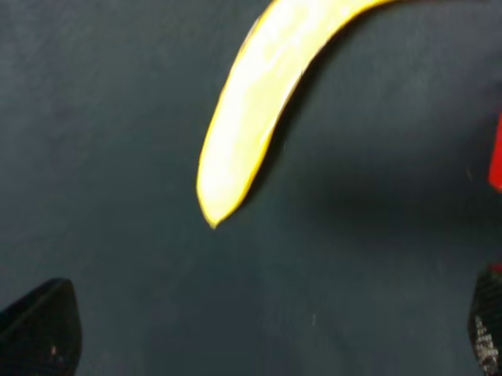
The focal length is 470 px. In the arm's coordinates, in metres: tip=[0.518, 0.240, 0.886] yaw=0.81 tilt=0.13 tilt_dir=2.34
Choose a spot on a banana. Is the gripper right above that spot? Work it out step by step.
Banana: at (285, 39)
Where the gripper would land: (259, 174)
Error right in the image ≈ 0.013 m
Error up in the image ≈ 0.070 m
Image right, in the arm's axes = (cos(yaw), sin(yaw)) = (cos(0.81), sin(0.81)) = (0.689, 0.724)
Image up, in the arm's axes = (-sin(yaw), cos(yaw)) = (-0.724, 0.689)
Move = error right × image right + error up × image up = 0.013 × (0.689, 0.724) + 0.070 × (-0.724, 0.689) = (-0.042, 0.058) m
New position = tip + move = (0.518, 0.240) + (-0.042, 0.058) = (0.476, 0.298) m
Distance to move = √((-0.042)² + 0.058²) = 0.072 m
Lined up (within 0.02 m)? 0.072 ≥ 0.02, so no
